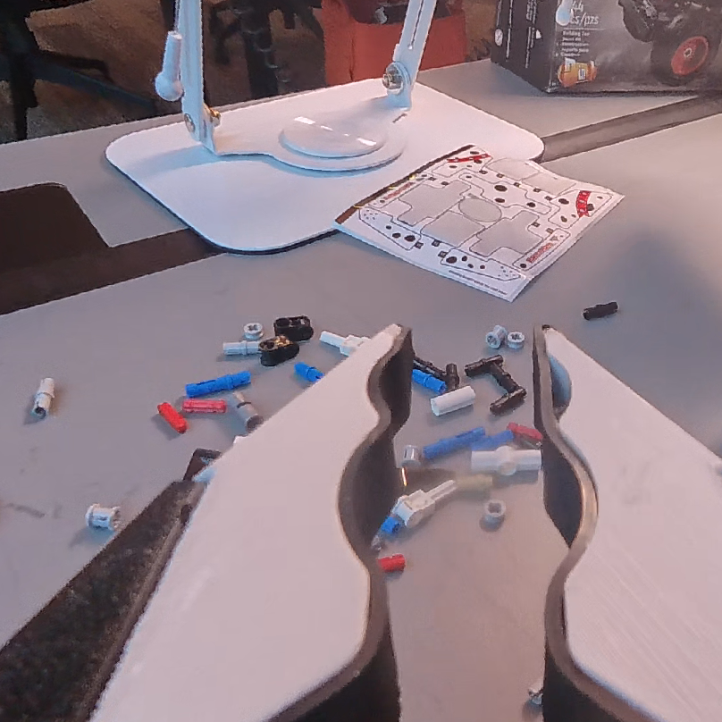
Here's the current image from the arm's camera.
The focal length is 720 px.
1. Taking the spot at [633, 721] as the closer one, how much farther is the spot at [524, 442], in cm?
Looks like 19.2 cm.
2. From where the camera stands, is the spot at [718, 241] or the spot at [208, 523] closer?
The nearer one is the spot at [208, 523].
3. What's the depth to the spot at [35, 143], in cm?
Approximately 47.5 cm.
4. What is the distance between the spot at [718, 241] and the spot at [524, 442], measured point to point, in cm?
Somewhere around 19.5 cm.
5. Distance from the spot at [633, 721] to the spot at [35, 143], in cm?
Close to 48.8 cm.
